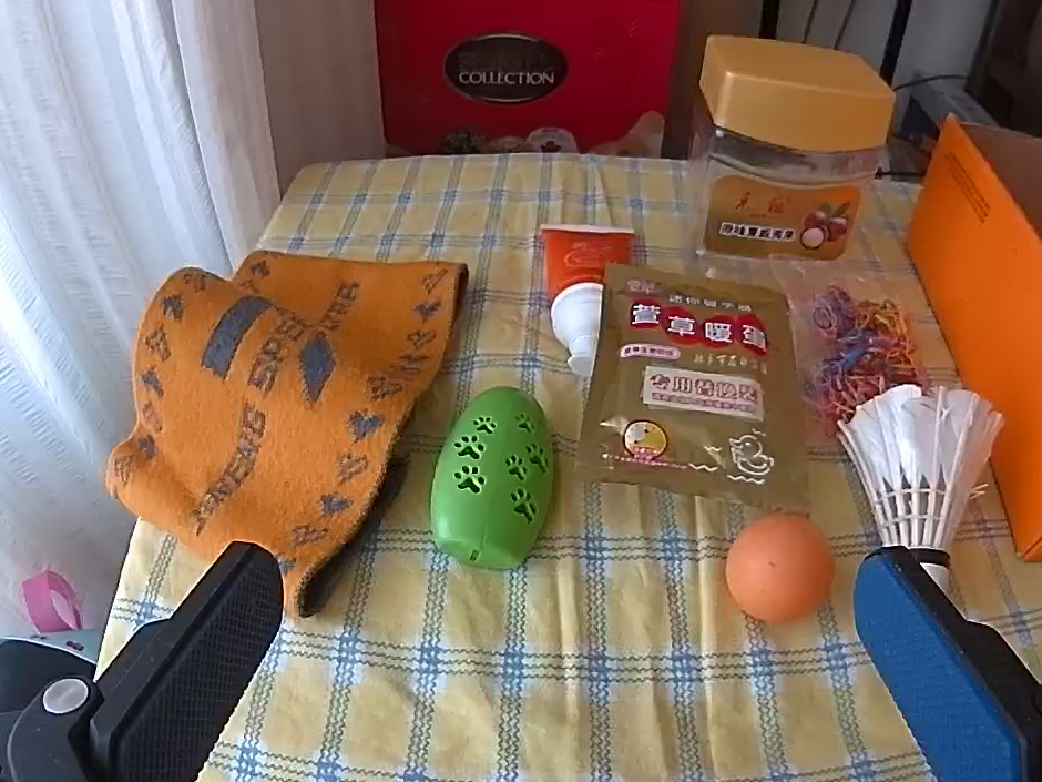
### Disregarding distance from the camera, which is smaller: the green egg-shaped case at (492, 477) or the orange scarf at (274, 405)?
The green egg-shaped case

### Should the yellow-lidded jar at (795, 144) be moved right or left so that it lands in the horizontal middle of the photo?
Left

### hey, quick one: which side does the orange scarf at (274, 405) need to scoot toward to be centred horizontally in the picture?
Right

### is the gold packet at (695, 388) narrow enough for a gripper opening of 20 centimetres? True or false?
True

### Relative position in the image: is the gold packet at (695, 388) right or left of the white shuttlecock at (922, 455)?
Left

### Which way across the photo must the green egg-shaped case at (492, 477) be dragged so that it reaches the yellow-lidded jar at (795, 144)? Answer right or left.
Right

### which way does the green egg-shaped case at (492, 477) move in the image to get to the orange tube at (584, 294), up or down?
Up

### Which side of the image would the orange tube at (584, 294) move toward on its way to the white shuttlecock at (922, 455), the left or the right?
Right

